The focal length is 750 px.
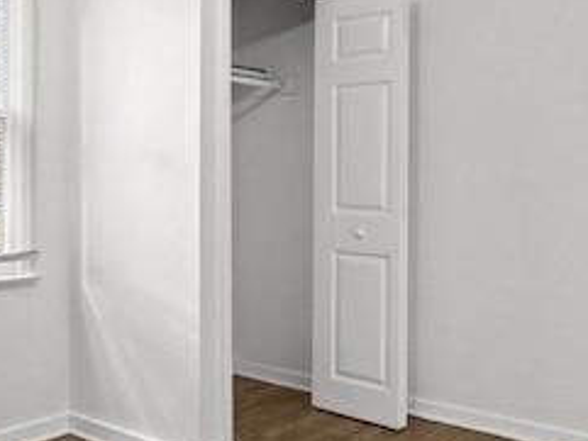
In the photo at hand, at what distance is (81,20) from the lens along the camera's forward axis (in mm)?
3245

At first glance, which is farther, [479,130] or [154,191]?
[479,130]

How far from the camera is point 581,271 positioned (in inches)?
137

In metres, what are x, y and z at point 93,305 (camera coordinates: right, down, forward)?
(-0.90, 0.38, 3.27)

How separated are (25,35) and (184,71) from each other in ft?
2.48

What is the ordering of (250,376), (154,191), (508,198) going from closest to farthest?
(154,191), (508,198), (250,376)

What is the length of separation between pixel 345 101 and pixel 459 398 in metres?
1.51

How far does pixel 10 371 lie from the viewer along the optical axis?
3075 mm

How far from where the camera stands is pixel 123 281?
125 inches

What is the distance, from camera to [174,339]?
3.04m

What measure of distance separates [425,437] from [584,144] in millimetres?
1453

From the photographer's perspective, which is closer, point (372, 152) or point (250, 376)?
point (372, 152)

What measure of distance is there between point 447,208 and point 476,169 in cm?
23

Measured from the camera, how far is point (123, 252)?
3167mm

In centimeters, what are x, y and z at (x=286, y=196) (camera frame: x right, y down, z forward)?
(-6, -14, 437)

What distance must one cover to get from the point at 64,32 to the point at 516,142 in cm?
210

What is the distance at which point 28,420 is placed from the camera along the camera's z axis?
3.16m

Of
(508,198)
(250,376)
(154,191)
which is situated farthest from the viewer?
(250,376)

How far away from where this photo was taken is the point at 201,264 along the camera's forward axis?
2.96 meters

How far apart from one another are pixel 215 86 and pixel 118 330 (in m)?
1.13

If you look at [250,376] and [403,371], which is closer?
[403,371]

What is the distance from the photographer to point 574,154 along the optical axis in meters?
3.48

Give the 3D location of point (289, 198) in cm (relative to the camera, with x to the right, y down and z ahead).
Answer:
(-5, -13, 436)
